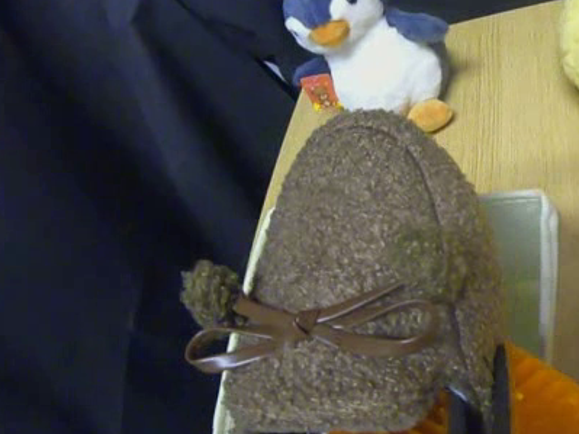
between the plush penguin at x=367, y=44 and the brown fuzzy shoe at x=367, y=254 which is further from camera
plush penguin
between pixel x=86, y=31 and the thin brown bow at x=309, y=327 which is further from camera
pixel x=86, y=31
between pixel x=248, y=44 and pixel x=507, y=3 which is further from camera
pixel x=248, y=44
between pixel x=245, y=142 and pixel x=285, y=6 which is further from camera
pixel x=245, y=142
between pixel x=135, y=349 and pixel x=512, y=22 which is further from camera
pixel x=135, y=349
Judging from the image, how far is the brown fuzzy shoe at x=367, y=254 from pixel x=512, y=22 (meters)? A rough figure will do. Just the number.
0.49
